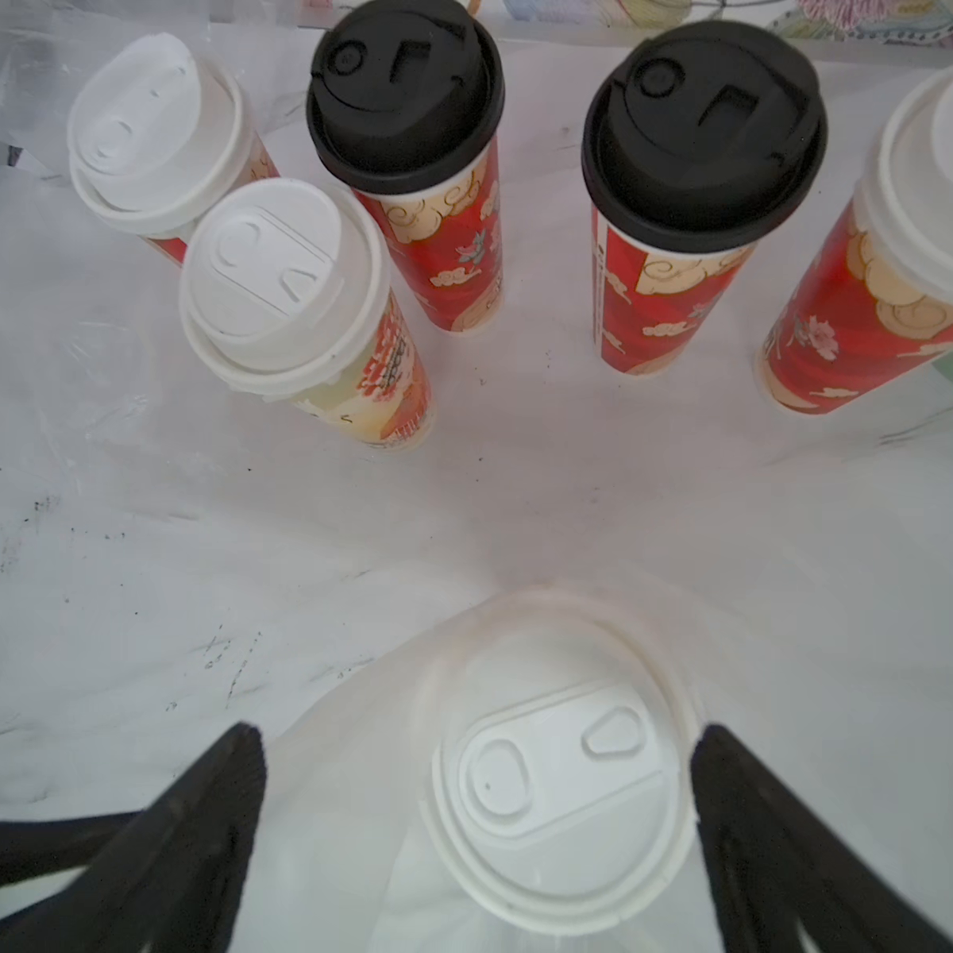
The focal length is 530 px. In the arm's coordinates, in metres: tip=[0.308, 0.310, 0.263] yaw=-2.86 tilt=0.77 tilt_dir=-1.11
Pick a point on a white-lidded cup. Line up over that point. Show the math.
White-lidded cup: pixel (554, 792)
Going straight down, the gripper lands at: (513, 710)
Offset right in the image ≈ 0.011 m
Offset up in the image ≈ -0.020 m
Image right, in the arm's axes = (cos(yaw), sin(yaw)) = (cos(-2.86), sin(-2.86)) = (-0.961, -0.278)
Image up, in the arm's axes = (-sin(yaw), cos(yaw)) = (0.278, -0.961)
Move = offset right * image right + offset up * image up = 0.011 * (-0.961, -0.278) + (-0.020) * (0.278, -0.961) = (-0.016, 0.016) m
Goal = tip + move = (0.308, 0.310) + (-0.016, 0.016) = (0.292, 0.326) m
Length of the move = sqrt((-0.016)^2 + 0.016^2) = 0.023 m
Lined up to begin with (within 0.02 m)? 0.023 >= 0.02, so no
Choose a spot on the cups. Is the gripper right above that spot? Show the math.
Cups: pixel (704, 124)
Going straight down, the gripper lands at: (513, 710)
Offset right in the image ≈ 0.071 m
Offset up in the image ≈ 0.185 m
Image right, in the arm's axes = (cos(yaw), sin(yaw)) = (cos(-2.86), sin(-2.86)) = (-0.961, -0.278)
Image up, in the arm's axes = (-sin(yaw), cos(yaw)) = (0.278, -0.961)
Move = offset right * image right + offset up * image up = 0.071 * (-0.961, -0.278) + 0.185 * (0.278, -0.961) = (-0.017, -0.198) m
Goal = tip + move = (0.308, 0.310) + (-0.017, -0.198) = (0.291, 0.112) m
Length of the move = sqrt((-0.017)^2 + (-0.198)^2) = 0.199 m
Lined up (within 0.02 m)? 0.199 >= 0.02, so no
